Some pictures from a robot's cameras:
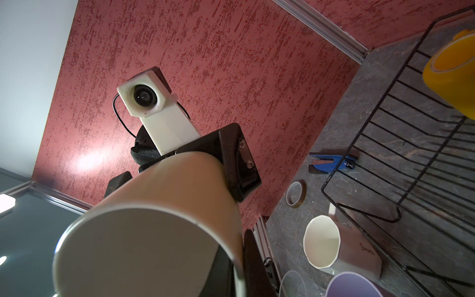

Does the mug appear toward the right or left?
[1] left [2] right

2

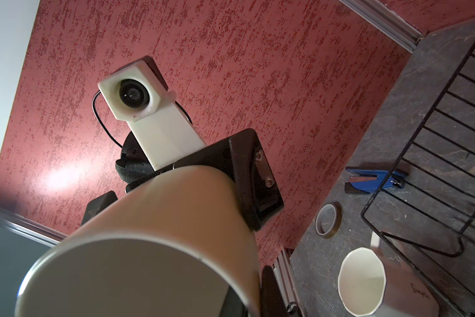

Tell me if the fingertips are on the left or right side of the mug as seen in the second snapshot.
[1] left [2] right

1

